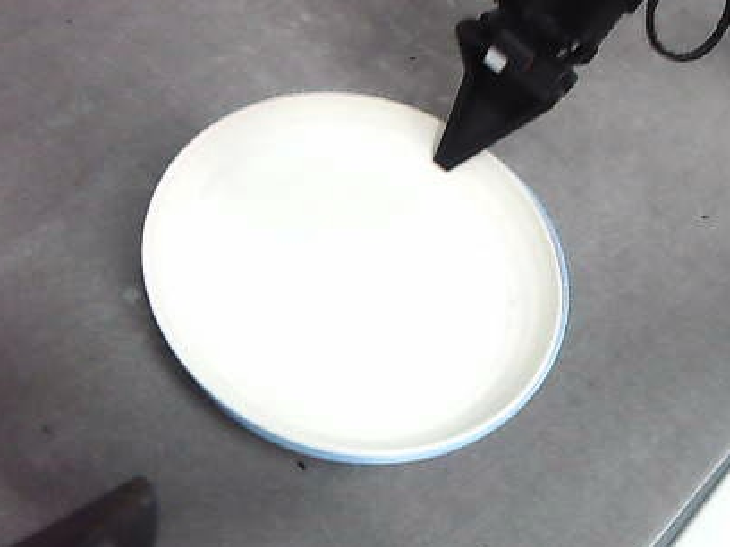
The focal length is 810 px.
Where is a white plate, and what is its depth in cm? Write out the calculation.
Position in the image: (358, 295)
Edges: (171, 164), (531, 394)
Size in pixels = √((531 − 171)² + (394 − 164)²) = 427 px
True size ≈ 22.1 cm
Distance = focal length × true size / size in pixels = 810 × 22.1 / 427 = 41.9 cm
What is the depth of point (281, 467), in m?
0.405
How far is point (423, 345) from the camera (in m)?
0.429
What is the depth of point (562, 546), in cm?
41.2
